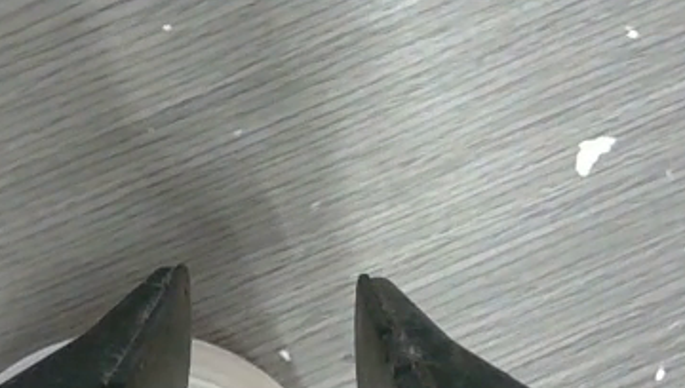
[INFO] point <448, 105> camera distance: 17.9 cm
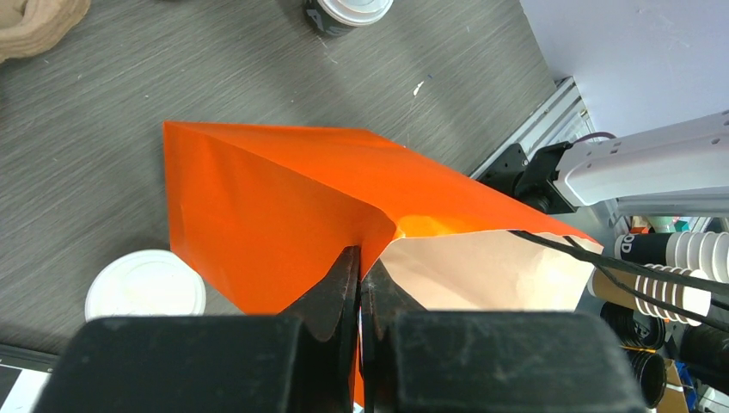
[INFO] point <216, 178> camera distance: 24.4 cm
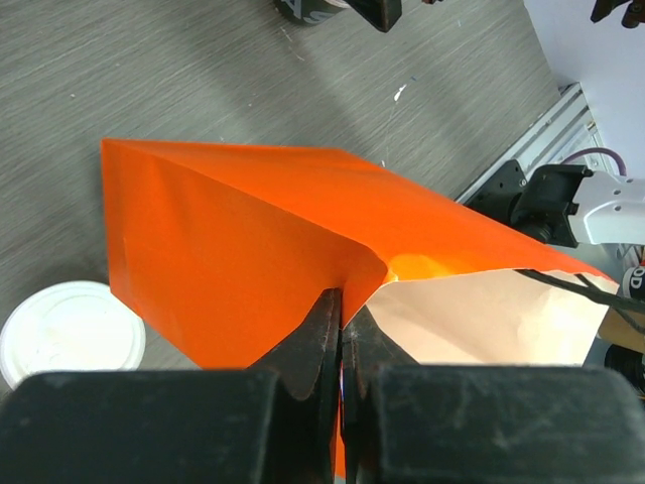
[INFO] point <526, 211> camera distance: 46.4 cm
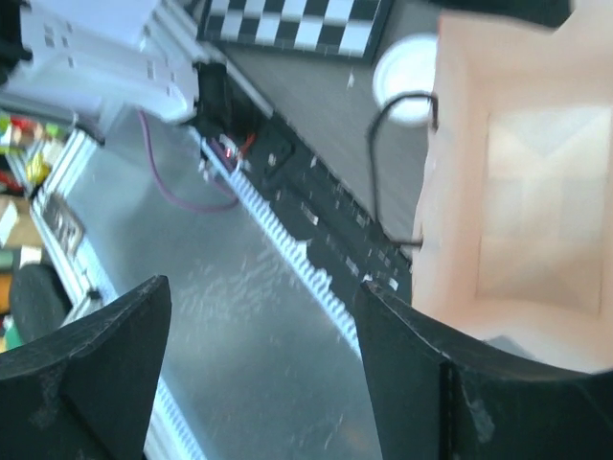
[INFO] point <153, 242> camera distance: 73.1 cm
